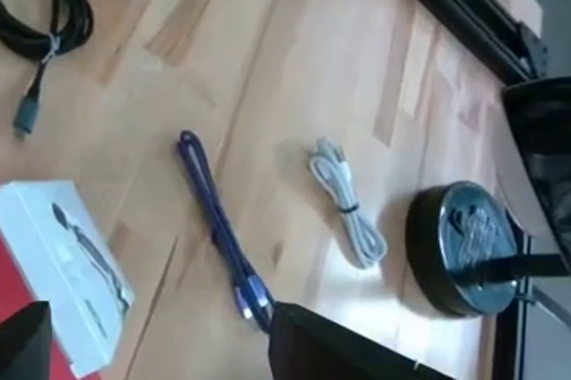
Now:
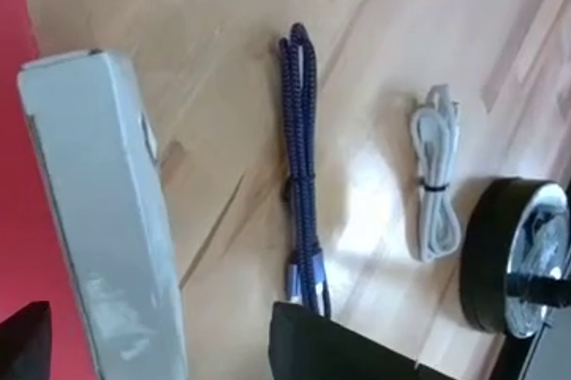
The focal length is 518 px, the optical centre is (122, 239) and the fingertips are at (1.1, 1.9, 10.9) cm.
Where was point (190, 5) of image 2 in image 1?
[108, 141]
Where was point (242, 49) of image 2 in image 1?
[153, 156]
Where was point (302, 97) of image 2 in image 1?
[203, 174]
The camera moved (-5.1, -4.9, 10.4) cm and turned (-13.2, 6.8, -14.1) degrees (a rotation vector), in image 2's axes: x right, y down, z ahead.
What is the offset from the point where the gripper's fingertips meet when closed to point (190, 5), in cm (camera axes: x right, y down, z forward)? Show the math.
In image 1: (108, 141)
Lens distortion: small
With the camera's turn undone = (108, 141) rotated by (13.2, -6.8, 14.1) degrees = (85, 1)
Disparity in x = 85 - 190 = -105 px
Pixels from centre = 85 - 122 = -37 px
Depth = (focal length * move right - pixels from centre * move ahead) / disparity = (518 * (-5.1) - (-37) * 10.4) / (-105) = (-2641.8 - (-384.8)) / (-105) = -2257 / (-105) = 21.5 cm
Right of the camera = (x - centre x) * depth / focal length = (190 - 122) * 21.5 / 518 = 2.8 cm
Down from the camera = (y - centre y) * depth / focal length = (5 - 239) * 21.5 / 518 = -9.7 cm
Offset = (right, down, depth) - fingertips = (2.8, -9.7, 21.5) - (1.1, 1.9, 10.9) = (1.7, -11.6, 10.6) cm
Would closing now pinch that exact spot? no
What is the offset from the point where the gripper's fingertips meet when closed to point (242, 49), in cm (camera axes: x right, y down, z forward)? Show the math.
In image 1: (153, 156)
Lens distortion: small
With the camera's turn undone = (153, 156) rotated by (13.2, -6.8, 14.1) degrees = (128, 31)
Disparity in x = 128 - 242 = -114 px
Pixels from centre = 128 - 122 = 6 px
Depth = (focal length * move right - pixels from centre * move ahead) / disparity = (518 * (-5.1) - 6 * 10.4) / (-114) = (-2641.8 - 62.4) / (-114) = -2704.2 / (-114) = 23.7 cm
Right of the camera = (x - centre x) * depth / focal length = (242 - 122) * 23.7 / 518 = 5.5 cm
Down from the camera = (y - centre y) * depth / focal length = (49 - 239) * 23.7 / 518 = -8.7 cm
Offset = (right, down, depth) - fingertips = (5.5, -8.7, 23.7) - (1.1, 1.9, 10.9) = (4.4, -10.6, 12.8) cm
Would closing now pinch that exact spot? no
